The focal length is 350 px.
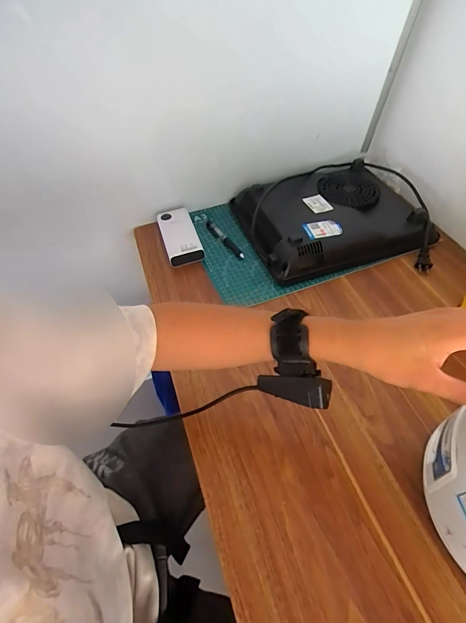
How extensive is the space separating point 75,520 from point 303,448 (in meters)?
0.27

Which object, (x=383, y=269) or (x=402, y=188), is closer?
(x=383, y=269)

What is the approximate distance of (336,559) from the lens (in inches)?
14.67

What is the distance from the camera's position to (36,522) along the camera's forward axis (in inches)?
11.06

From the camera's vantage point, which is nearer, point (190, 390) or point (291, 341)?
point (291, 341)

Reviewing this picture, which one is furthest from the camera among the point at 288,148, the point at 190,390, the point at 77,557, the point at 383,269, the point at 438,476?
the point at 288,148

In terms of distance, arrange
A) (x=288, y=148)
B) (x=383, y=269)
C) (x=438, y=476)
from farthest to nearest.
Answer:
(x=288, y=148), (x=383, y=269), (x=438, y=476)

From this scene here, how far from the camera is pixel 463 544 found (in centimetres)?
32.6

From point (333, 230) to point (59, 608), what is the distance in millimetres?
613

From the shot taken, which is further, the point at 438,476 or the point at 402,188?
the point at 402,188

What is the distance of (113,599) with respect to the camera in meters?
0.35

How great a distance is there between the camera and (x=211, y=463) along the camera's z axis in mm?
442

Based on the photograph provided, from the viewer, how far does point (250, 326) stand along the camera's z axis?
0.36m

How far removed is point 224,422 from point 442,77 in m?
0.75

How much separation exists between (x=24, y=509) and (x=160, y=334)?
183mm

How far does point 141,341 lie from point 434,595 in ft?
1.28

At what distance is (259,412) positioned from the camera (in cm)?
48.2

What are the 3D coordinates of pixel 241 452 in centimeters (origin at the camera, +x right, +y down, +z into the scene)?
(1.1, 18.0, 45.0)

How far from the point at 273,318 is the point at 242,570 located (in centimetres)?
26.9

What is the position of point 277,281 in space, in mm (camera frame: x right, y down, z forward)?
(79, -55, 635)

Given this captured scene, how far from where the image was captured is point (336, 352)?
316 millimetres

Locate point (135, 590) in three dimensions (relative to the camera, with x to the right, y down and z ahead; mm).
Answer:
(-124, 354, 448)

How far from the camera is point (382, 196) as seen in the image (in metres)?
0.72
